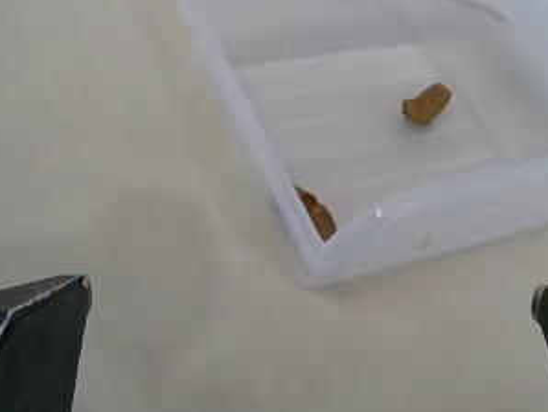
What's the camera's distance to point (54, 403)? 3 in
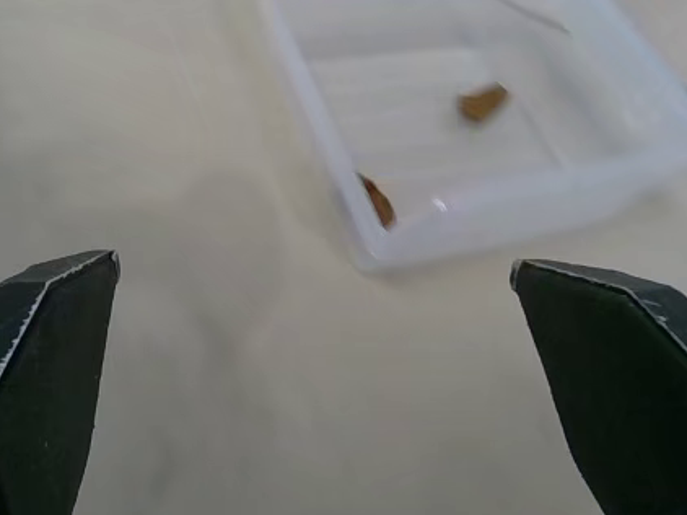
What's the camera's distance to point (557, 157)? 10 in
